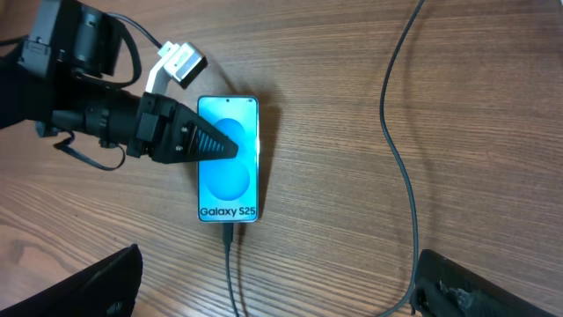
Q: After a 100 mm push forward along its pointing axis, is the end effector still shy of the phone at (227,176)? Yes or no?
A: yes
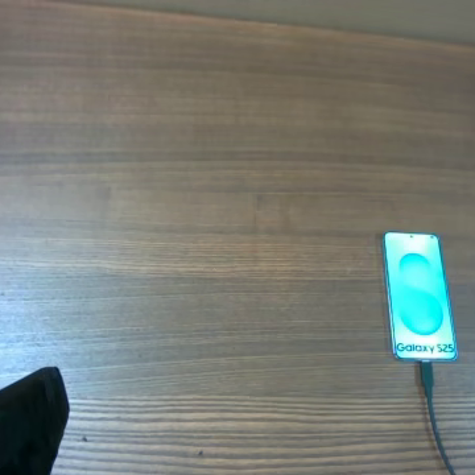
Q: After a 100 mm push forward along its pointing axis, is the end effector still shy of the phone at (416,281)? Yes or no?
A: yes
